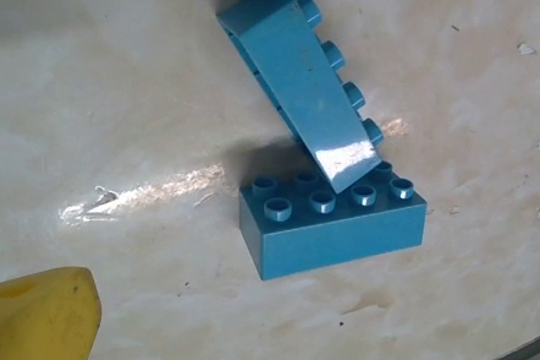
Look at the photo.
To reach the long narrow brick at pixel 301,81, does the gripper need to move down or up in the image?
up
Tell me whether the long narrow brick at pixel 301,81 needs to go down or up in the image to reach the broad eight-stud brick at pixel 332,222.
down
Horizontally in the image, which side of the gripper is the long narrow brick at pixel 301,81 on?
left
